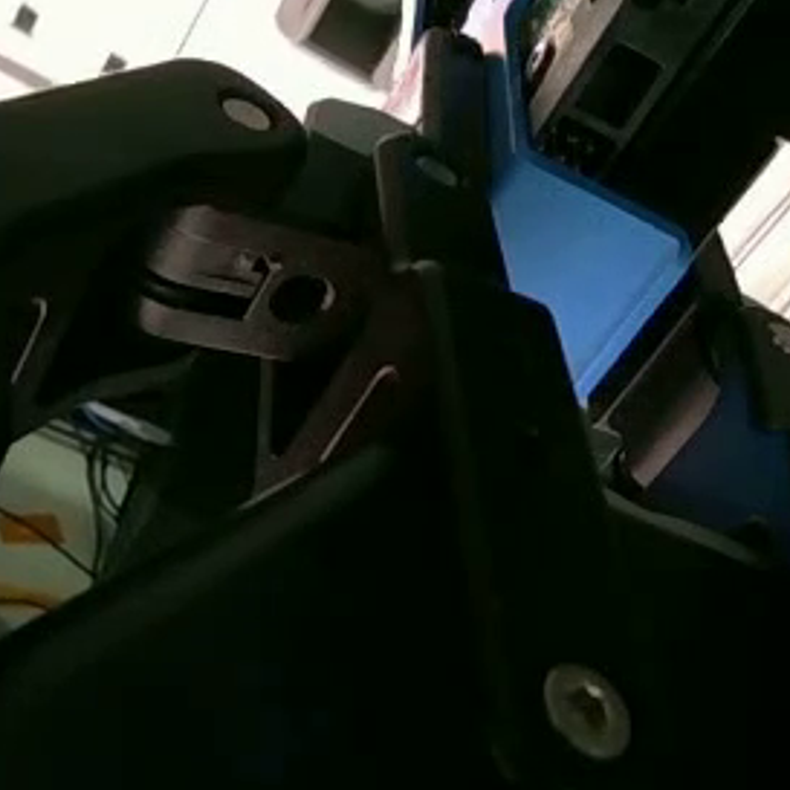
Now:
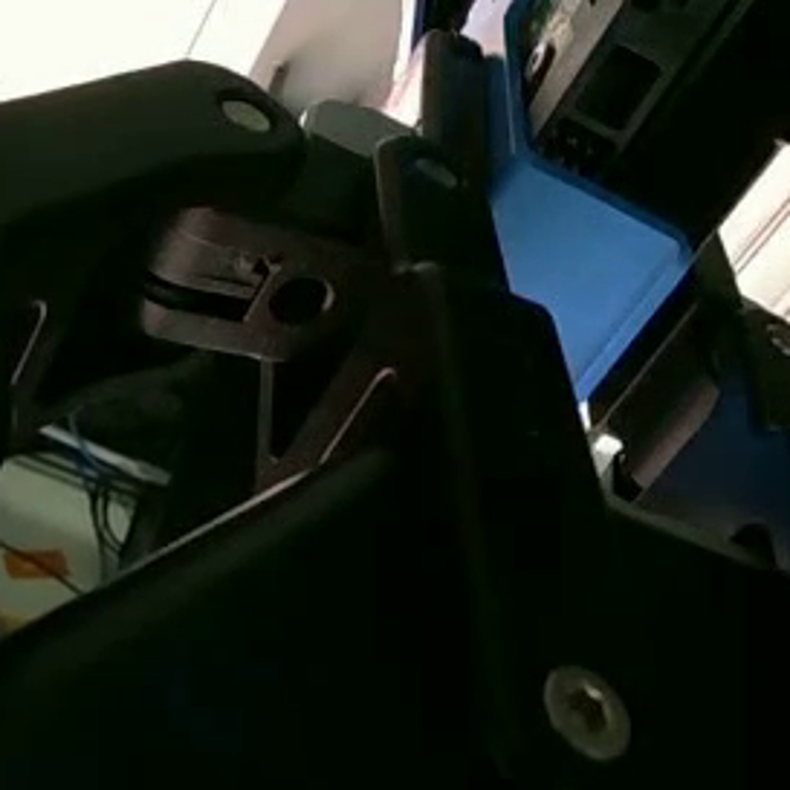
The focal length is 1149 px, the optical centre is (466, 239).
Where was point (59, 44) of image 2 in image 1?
out of view
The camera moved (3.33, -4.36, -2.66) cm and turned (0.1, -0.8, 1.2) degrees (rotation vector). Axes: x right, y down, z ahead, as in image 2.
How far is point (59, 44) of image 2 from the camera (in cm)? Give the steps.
In image 1: out of view, so can't triangulate
Depth by eye ≈ 47.6 cm
